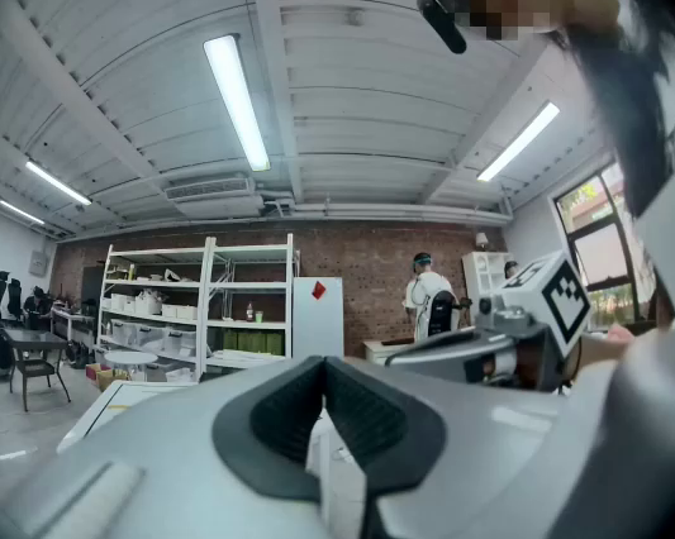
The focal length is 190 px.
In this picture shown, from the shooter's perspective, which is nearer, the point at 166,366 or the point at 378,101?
the point at 378,101

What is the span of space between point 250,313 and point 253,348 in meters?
0.442

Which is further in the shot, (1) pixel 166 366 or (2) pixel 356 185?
(2) pixel 356 185

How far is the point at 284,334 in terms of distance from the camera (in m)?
2.164

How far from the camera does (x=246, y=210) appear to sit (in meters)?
2.533

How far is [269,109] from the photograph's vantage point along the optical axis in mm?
1411

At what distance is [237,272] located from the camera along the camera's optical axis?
2.566 metres

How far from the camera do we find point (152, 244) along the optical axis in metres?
2.569

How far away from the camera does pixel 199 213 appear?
2.447 metres

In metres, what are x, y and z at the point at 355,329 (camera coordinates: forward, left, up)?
(2.608, -0.253, -0.837)

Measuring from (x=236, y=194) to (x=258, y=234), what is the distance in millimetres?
729

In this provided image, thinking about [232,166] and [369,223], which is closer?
[232,166]

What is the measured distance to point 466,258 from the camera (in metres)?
2.870

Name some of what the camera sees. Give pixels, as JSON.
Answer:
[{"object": "person", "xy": [428, 300]}]

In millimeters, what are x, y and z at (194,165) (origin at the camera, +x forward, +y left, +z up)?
(1872, 1823, 1358)

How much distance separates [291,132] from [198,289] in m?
2.369

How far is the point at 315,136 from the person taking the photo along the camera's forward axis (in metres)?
1.787

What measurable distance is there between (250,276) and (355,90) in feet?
8.388
